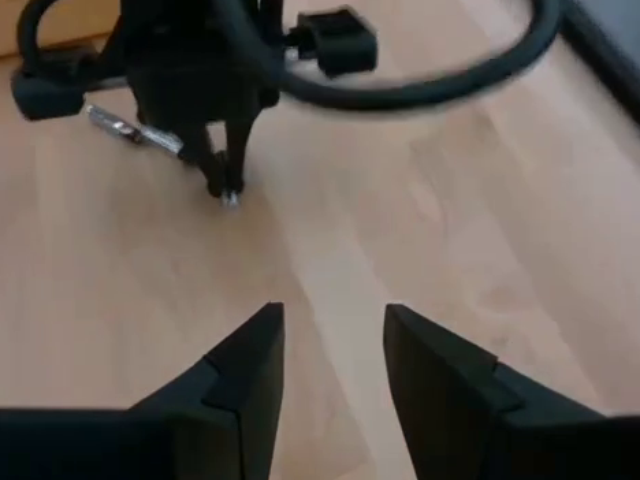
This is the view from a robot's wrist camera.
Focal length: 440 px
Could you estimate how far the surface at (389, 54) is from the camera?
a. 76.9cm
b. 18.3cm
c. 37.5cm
c
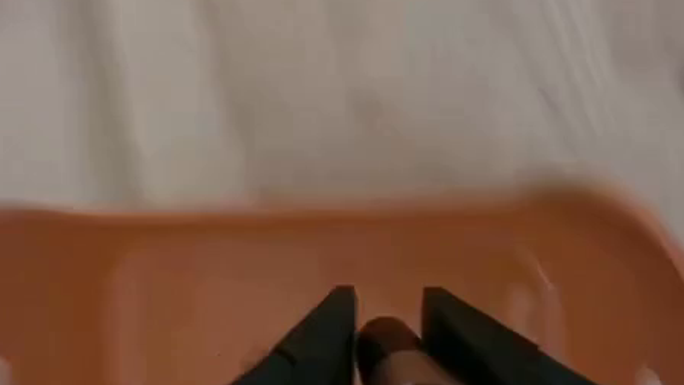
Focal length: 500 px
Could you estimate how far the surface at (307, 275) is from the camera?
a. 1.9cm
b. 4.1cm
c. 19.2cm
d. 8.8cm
c
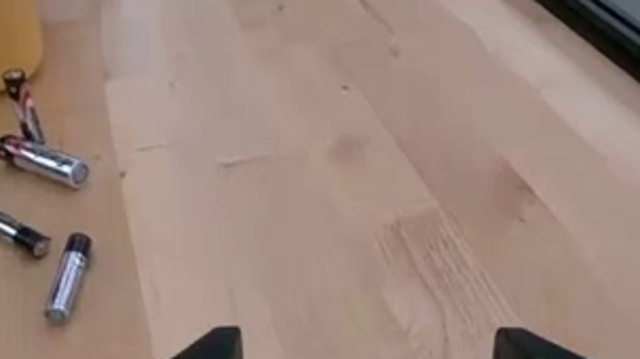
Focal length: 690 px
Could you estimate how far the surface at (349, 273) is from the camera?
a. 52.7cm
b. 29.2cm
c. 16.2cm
b
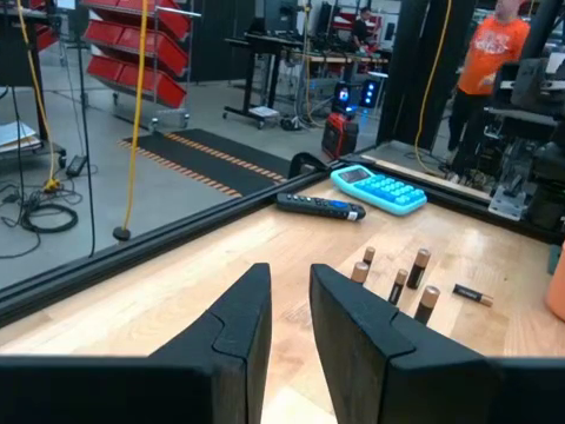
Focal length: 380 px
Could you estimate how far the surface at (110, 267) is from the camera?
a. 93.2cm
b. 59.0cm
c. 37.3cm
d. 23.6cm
c
